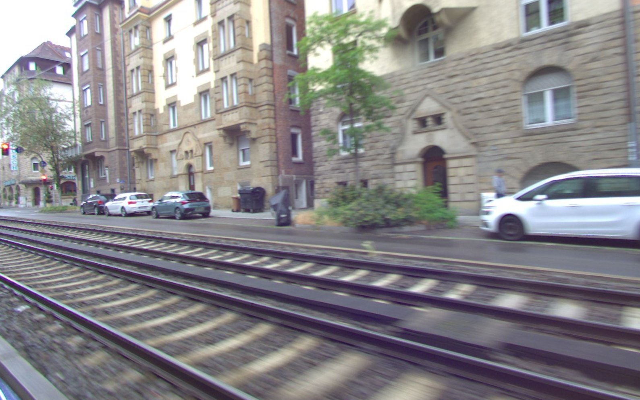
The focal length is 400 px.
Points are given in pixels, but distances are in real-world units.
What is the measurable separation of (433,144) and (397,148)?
1.60 metres

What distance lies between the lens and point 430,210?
12.9 metres

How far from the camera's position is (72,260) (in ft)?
29.1

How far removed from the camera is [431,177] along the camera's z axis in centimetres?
1693

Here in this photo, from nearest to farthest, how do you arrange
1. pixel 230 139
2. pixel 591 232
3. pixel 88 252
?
pixel 591 232 → pixel 88 252 → pixel 230 139

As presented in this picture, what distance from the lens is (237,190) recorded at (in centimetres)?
2456

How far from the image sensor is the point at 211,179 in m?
26.4

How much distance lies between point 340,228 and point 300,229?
68.1 inches

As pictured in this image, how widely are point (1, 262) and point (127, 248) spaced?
2774 millimetres

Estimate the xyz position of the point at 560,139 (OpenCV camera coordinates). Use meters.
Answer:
(8.00, -1.95, 13.40)

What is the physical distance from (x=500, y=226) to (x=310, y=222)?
260 inches

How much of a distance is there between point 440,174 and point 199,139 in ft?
53.8

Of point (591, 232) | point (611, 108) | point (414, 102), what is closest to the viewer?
point (591, 232)

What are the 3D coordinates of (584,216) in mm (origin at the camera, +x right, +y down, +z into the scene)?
(5895, 356, 9054)

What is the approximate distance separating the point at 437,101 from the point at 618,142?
6.08 meters

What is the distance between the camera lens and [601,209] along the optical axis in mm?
8827

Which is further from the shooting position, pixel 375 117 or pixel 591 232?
pixel 375 117

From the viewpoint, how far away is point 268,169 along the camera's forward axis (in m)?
22.7

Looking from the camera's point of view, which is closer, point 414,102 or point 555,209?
point 555,209

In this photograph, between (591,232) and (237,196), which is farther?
(237,196)

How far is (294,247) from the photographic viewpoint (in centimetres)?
963

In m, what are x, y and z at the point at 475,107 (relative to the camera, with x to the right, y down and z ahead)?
(5.86, -3.41, 15.16)

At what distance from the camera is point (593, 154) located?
42.1 feet
